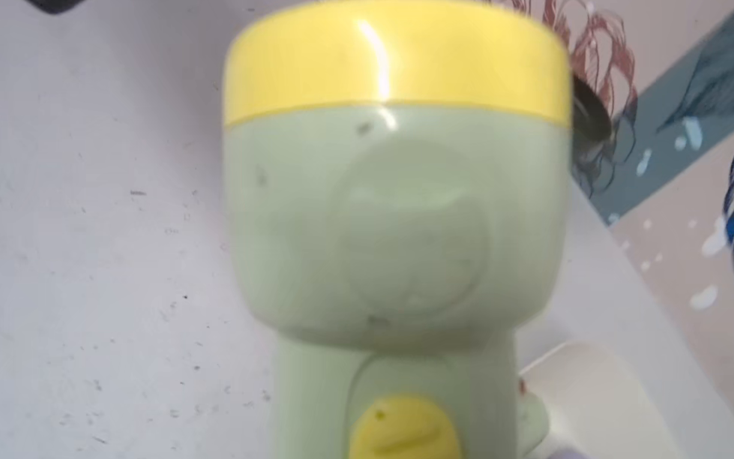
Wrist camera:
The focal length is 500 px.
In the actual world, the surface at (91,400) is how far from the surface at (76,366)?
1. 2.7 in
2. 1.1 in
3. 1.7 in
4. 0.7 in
4
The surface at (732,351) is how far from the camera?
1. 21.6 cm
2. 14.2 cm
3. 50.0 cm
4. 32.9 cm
3
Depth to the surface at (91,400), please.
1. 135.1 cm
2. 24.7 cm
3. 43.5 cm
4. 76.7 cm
2
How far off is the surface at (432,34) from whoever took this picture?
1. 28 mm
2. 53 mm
2
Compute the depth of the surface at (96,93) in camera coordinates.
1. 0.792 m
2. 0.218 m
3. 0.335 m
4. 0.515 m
3
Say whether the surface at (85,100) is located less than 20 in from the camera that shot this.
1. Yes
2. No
1
